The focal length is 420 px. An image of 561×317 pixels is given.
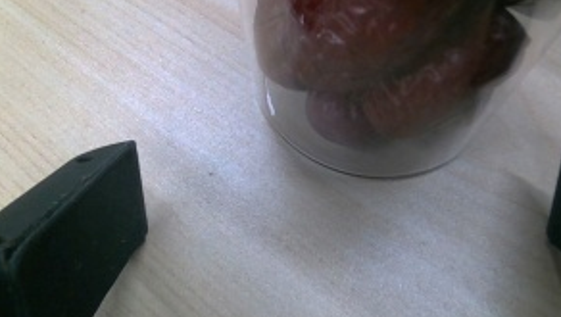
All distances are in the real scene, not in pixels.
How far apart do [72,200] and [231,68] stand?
0.064m

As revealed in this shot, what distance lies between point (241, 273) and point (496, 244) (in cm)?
5.8

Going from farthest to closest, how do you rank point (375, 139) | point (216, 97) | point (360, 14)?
point (216, 97) > point (375, 139) > point (360, 14)

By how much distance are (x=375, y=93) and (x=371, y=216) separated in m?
0.039

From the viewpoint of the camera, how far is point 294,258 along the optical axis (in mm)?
95

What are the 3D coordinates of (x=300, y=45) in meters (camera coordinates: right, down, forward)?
(0.003, -0.019, 0.068)

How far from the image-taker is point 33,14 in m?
0.129

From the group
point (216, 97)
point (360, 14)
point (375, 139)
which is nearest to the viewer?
point (360, 14)

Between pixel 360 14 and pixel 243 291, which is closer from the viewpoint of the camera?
pixel 360 14

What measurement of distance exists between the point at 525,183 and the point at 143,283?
9.2 centimetres

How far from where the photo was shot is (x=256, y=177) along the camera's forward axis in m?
0.103

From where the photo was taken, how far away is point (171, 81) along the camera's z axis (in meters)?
0.116

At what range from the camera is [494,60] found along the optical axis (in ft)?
0.210

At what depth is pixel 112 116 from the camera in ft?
0.371

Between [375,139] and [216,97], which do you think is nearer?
[375,139]

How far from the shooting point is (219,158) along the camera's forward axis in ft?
0.348

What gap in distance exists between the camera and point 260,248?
96 millimetres

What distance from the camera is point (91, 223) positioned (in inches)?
2.70

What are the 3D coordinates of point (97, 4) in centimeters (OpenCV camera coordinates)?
(-5.6, -4.8, 12.9)

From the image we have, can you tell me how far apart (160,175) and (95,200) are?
1.43 inches

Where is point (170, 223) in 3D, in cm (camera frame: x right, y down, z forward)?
(-2.5, 1.5, 10.0)

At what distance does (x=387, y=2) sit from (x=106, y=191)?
2.10 inches
